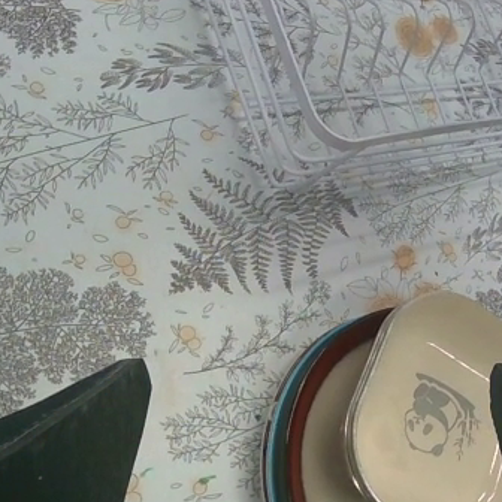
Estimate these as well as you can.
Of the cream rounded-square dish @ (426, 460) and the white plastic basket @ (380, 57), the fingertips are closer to the cream rounded-square dish.
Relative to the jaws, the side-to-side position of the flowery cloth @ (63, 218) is 15cm left.
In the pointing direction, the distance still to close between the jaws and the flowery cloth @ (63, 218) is 18cm.
